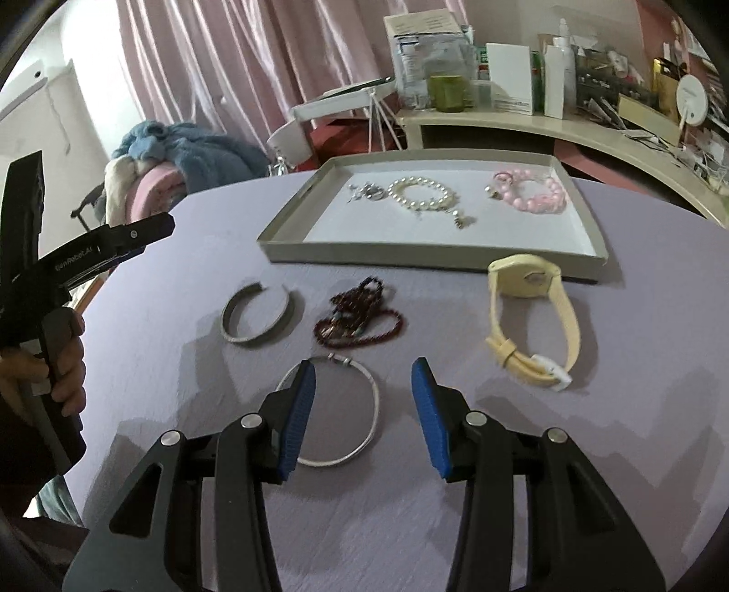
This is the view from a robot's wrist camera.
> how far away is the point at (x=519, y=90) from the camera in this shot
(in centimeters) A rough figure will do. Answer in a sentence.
The point at (x=519, y=90) sits 46 centimeters from the camera.
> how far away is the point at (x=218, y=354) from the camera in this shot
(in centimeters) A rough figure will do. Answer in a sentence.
The point at (x=218, y=354) sits 20 centimeters from the camera.
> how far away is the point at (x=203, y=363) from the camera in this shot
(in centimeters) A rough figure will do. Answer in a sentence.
The point at (x=203, y=363) sits 20 centimeters from the camera.
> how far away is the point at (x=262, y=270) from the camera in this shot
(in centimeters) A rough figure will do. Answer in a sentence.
The point at (x=262, y=270) sits 26 centimeters from the camera.
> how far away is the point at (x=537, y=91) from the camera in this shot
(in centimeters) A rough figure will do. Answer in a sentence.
The point at (x=537, y=91) sits 45 centimeters from the camera.
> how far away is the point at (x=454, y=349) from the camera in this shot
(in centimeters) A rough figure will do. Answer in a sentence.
The point at (x=454, y=349) sits 16 centimeters from the camera.
